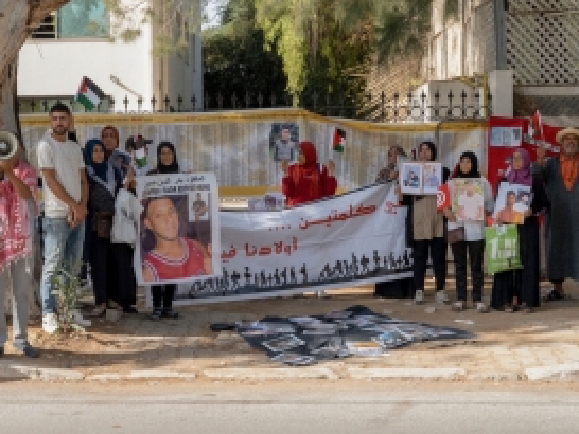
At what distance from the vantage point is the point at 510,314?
12.3 meters

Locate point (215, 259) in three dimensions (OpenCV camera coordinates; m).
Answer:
(-0.74, 0.42, 12.13)

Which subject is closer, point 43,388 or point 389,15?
point 43,388

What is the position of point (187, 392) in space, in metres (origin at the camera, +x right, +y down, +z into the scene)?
(-0.77, 1.33, 9.23)

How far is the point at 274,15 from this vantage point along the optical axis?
2112 cm

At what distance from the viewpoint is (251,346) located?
35.0 ft

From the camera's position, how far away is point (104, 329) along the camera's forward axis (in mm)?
11198

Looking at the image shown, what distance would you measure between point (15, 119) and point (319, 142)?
447cm

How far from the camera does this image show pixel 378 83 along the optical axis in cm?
2616

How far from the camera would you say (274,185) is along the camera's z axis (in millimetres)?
14647

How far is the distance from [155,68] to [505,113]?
48.8 ft

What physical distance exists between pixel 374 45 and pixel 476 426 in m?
9.47

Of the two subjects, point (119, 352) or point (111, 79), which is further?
point (111, 79)

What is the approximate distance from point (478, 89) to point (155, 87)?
14.5 metres

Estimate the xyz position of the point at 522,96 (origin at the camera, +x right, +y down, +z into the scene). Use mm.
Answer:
(2961, -1535, 15386)

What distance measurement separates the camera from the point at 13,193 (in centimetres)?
982

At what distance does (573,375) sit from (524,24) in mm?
7249

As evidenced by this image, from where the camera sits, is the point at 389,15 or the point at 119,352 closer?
the point at 119,352

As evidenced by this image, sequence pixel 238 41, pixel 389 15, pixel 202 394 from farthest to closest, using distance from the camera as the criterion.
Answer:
pixel 238 41, pixel 389 15, pixel 202 394

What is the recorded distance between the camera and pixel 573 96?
15475mm

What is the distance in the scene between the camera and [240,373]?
976 centimetres

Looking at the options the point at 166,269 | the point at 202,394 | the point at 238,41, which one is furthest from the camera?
the point at 238,41

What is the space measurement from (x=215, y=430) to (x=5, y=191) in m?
3.08
